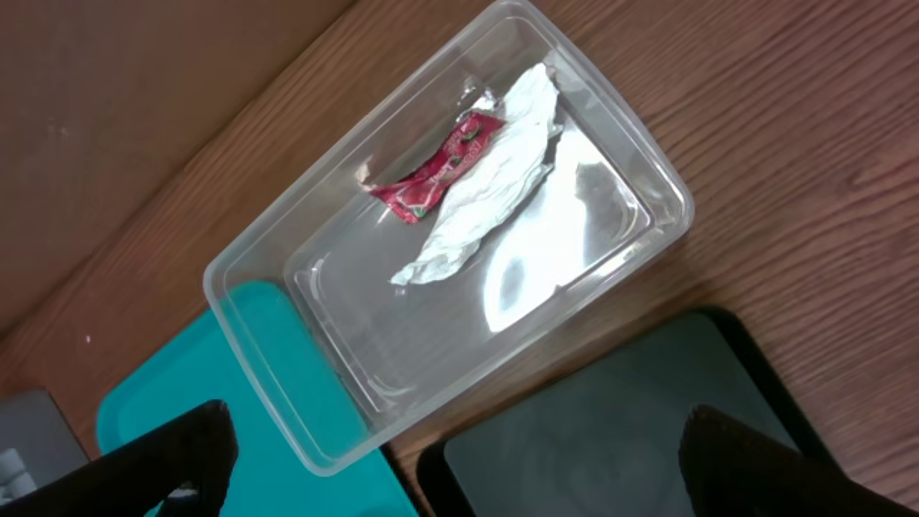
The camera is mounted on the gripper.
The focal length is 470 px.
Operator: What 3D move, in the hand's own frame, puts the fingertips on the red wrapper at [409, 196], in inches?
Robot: left by 1.6 inches, down by 1.7 inches and forward by 11.9 inches
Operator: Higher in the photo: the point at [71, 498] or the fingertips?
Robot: the fingertips
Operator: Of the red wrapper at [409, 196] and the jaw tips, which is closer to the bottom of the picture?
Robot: the jaw tips
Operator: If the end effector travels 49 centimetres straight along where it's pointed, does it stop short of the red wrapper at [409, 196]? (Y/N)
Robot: N
